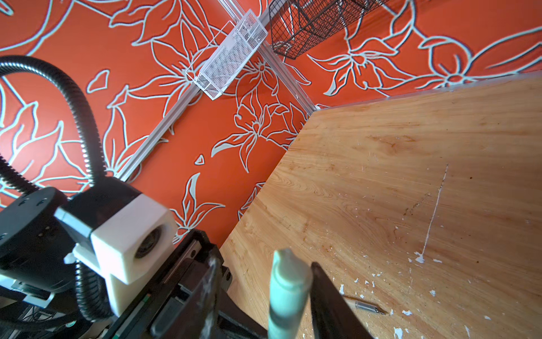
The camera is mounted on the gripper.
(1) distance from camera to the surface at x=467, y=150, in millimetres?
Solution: 339 mm
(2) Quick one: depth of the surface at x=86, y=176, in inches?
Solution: 23.0 in
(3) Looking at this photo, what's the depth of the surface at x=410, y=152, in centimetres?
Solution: 41.5 cm
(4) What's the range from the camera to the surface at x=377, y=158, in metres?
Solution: 0.466 m
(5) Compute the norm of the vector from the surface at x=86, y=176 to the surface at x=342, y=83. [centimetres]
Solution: 88.3 cm
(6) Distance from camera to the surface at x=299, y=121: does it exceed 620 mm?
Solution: yep
